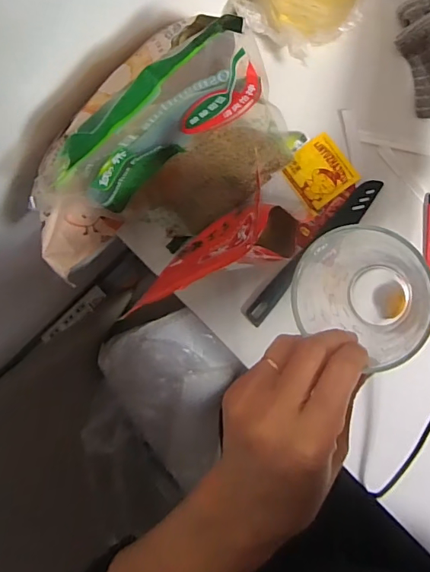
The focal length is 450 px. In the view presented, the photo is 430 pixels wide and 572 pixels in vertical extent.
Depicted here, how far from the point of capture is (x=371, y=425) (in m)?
0.506

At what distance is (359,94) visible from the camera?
1.402 ft

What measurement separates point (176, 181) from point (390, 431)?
0.346 m

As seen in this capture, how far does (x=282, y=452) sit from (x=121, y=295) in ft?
2.034

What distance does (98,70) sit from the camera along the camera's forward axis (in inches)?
13.89

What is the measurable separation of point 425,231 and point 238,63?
0.890 ft

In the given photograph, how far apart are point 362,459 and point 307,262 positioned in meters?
0.316

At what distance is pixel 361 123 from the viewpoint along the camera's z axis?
43.4 centimetres

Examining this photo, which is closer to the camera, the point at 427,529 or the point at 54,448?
the point at 427,529

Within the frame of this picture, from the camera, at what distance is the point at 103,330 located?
2.552ft

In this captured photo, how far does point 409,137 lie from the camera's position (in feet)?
1.395

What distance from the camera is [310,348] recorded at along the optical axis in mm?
256

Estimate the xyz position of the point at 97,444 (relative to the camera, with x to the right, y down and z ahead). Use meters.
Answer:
(-0.150, 0.198, 0.711)

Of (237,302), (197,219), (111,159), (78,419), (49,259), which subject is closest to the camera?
(111,159)

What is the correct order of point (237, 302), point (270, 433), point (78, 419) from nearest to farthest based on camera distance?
point (270, 433)
point (237, 302)
point (78, 419)

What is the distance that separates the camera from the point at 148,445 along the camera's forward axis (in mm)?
825

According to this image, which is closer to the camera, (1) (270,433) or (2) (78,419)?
(1) (270,433)

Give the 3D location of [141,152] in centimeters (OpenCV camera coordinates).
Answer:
(-5.7, -10.8, 35.1)

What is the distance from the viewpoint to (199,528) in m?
0.293

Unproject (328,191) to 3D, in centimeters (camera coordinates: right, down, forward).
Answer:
(12.0, -10.1, 45.1)

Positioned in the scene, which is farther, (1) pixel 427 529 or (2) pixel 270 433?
(1) pixel 427 529

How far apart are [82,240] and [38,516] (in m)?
0.456

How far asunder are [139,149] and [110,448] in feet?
1.689
